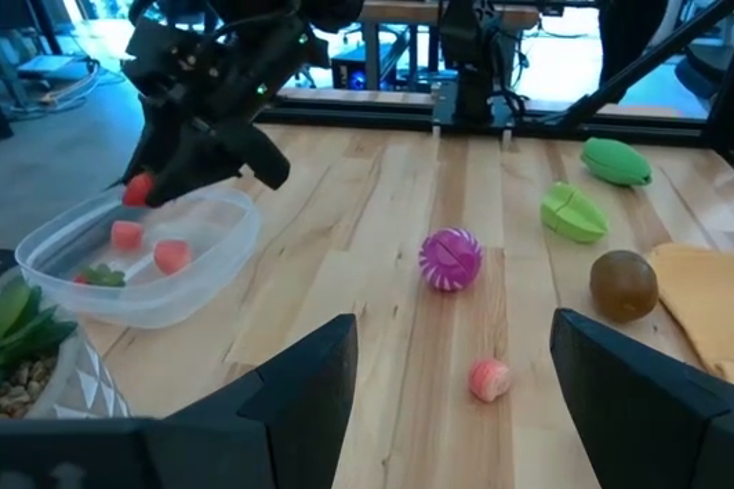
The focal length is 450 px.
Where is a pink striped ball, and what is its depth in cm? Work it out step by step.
Pixel: (451, 256)
Edge pixels: (451, 228), (451, 290)
Apparent size = 290 − 228 = 62 px
Actual size ≈ 5.3 cm
Depth = focal length × actual size ÷ apparent size = 450 × 5.3 ÷ 62 = 38.5 cm
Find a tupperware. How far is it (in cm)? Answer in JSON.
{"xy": [211, 218], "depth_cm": 48.7}
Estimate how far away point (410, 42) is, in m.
3.112
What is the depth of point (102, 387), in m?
0.194
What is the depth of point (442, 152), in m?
0.639
